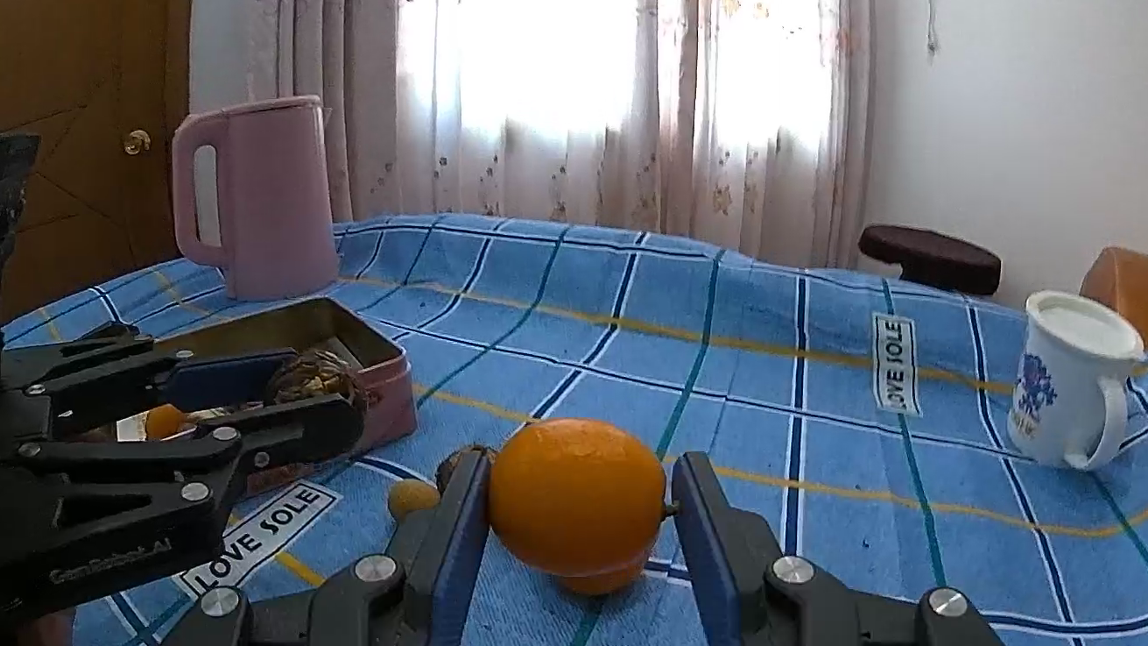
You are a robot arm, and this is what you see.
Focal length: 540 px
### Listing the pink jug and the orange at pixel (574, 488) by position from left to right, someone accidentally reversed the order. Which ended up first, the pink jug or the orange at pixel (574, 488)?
the orange

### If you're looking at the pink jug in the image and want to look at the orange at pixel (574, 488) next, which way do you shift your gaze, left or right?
right

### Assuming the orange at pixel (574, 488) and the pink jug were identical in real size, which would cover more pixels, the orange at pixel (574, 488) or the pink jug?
the orange

